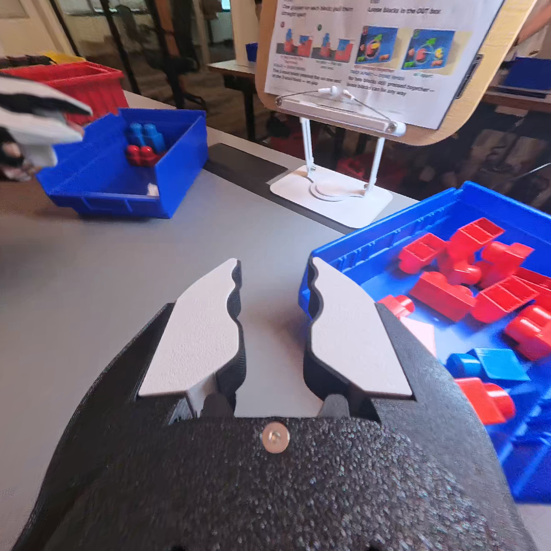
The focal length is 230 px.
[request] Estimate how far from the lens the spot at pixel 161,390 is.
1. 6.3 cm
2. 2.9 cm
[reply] 1. 6.3 cm
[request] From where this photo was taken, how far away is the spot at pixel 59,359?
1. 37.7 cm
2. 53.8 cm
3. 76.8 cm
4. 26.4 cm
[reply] 4. 26.4 cm
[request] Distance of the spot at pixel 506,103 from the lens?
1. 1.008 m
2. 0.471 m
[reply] 1. 1.008 m
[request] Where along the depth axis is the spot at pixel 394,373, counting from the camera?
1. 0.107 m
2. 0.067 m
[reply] 2. 0.067 m
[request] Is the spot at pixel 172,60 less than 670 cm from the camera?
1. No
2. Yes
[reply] 2. Yes
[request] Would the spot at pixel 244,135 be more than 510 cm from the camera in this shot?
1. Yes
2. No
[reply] 2. No
